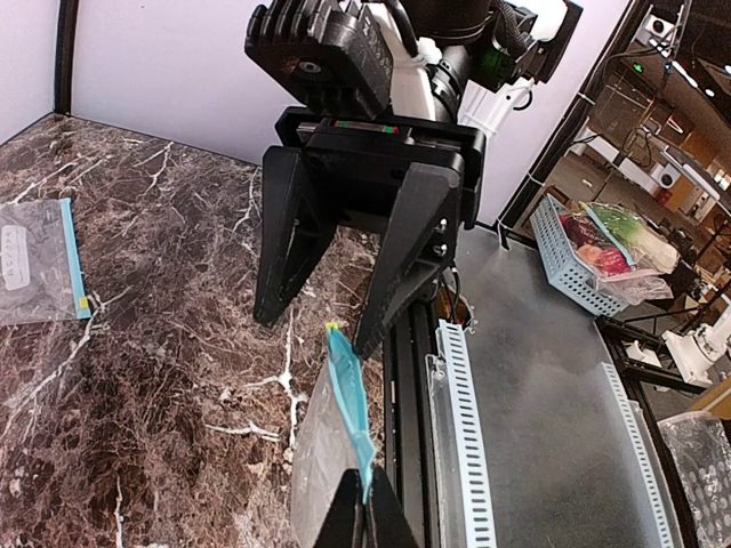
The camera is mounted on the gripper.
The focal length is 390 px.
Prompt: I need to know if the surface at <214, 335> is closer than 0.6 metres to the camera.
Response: Yes

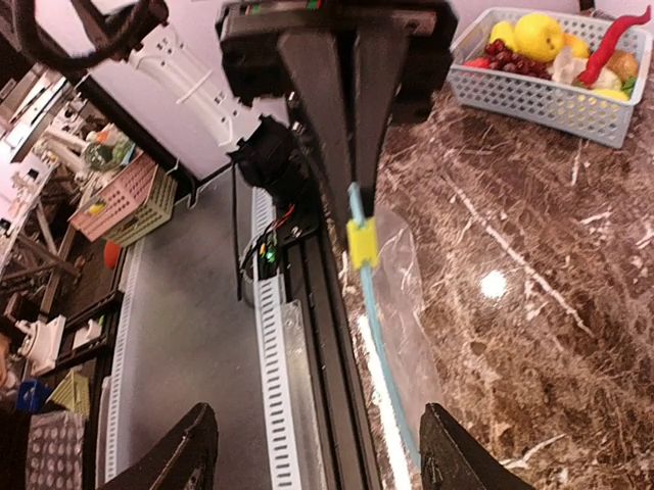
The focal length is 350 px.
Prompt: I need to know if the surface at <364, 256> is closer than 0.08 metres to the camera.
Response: No

